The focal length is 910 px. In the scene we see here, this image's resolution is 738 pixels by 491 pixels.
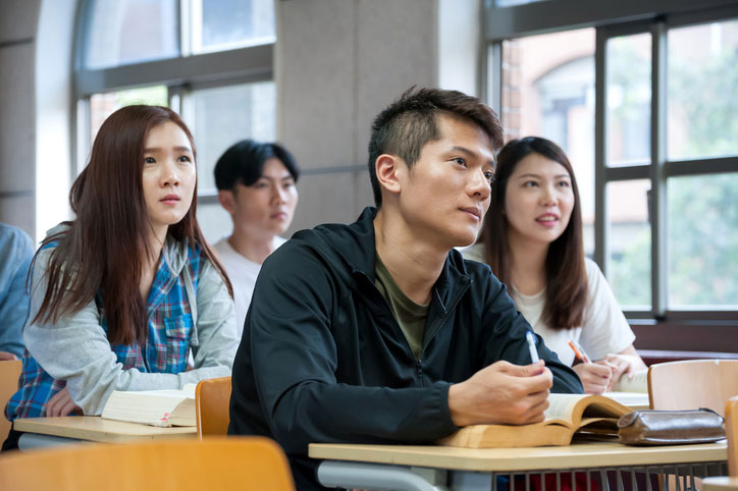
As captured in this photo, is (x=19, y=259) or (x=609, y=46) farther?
(x=609, y=46)

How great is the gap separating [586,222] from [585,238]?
3.9 inches

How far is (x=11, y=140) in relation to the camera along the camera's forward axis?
745cm

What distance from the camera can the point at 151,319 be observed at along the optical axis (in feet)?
8.98

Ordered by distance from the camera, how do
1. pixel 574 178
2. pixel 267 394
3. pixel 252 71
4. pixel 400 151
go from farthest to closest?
pixel 252 71 > pixel 574 178 > pixel 400 151 > pixel 267 394

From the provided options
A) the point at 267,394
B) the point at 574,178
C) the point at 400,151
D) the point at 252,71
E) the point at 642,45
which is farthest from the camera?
the point at 252,71

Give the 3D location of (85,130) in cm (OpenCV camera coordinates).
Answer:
(-235, -95, 755)

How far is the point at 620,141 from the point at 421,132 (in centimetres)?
315

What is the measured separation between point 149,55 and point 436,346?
566 centimetres

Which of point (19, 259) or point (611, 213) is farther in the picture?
point (611, 213)

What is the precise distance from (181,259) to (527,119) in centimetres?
291

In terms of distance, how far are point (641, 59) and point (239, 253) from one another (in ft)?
7.80

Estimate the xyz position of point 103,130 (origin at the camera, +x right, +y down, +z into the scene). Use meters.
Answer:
(-0.82, -0.36, 2.82)

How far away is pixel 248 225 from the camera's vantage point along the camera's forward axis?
448cm

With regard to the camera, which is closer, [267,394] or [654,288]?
[267,394]

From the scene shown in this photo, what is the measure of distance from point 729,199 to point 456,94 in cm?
305

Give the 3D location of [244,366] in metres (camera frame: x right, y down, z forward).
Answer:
(-0.26, 0.25, 1.88)

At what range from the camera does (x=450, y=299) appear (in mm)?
2043

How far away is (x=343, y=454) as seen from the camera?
4.68 feet

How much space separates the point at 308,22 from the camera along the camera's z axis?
5797 mm

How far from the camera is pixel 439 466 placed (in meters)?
1.32

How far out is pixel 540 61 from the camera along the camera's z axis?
5262mm

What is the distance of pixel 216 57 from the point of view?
6.52 m
